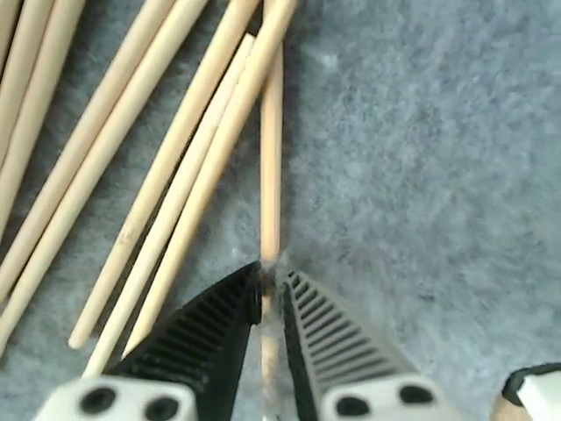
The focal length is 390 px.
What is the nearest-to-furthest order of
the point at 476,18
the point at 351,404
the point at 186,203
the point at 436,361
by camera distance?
the point at 351,404 → the point at 476,18 → the point at 186,203 → the point at 436,361

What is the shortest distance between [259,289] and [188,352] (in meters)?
0.037

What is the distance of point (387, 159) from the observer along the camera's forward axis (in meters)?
0.112

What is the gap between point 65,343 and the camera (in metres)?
0.147

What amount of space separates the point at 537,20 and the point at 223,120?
0.266 feet

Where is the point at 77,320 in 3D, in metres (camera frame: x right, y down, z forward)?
(-0.072, 0.040, 0.142)

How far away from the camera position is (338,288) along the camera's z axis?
0.430ft

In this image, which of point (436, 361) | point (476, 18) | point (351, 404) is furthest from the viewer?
point (436, 361)

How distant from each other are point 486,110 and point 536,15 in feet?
0.079

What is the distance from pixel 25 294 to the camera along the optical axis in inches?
5.33

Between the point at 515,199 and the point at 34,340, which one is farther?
the point at 34,340

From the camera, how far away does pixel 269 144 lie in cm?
10.8

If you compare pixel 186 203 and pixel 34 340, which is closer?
pixel 186 203

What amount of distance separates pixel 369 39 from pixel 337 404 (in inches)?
3.28

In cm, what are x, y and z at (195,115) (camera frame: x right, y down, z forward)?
(-2.3, -2.5, 10.7)

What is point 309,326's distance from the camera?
10.1 centimetres

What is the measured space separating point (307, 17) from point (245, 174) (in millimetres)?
45

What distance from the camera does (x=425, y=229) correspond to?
0.120 m

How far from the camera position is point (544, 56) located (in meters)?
0.098

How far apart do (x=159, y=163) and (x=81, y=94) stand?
2.8 cm

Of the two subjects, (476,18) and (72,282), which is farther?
(72,282)

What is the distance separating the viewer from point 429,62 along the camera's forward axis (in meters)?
0.101

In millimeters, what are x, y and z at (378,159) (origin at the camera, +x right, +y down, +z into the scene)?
(28, -14, 112)
